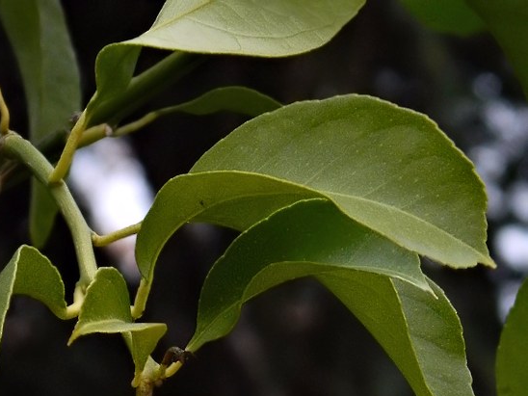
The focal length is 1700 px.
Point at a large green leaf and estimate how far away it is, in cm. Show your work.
Position in the image: (338, 171)
Edges: (168, 182), (480, 182)
Size in pixels = 480 - 168 = 312 px
Real size ≈ 7.0 cm
Depth = focal length × real size / size in pixels = 1700 × 7.0 / 312 = 38.1 cm
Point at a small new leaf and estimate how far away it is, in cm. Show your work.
Position in the image: (117, 316)
Edges: (90, 285), (149, 354)
Size in pixels = √((149 - 90)² + (354 - 285)²) = 91 px
Real size ≈ 2.0 cm
Depth = focal length × real size / size in pixels = 1700 × 2.0 / 91 = 37.4 cm
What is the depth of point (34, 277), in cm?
37.8
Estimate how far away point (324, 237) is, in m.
0.38
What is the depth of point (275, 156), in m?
0.39
